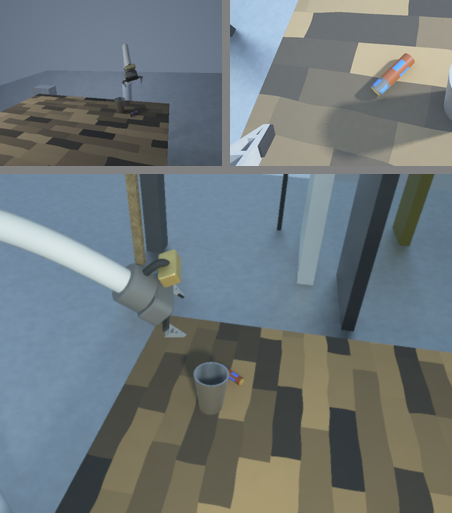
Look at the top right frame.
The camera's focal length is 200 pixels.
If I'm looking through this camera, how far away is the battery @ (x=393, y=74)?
approx. 25.7 centimetres
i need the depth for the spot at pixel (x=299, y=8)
approx. 37.5 centimetres
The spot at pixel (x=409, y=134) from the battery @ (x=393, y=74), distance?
approx. 7.7 centimetres
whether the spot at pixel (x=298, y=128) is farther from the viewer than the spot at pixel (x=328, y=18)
no
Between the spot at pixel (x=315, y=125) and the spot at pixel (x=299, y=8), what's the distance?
approx. 22.1 centimetres
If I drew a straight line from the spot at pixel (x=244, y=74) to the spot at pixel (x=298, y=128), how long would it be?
approx. 128.9 centimetres
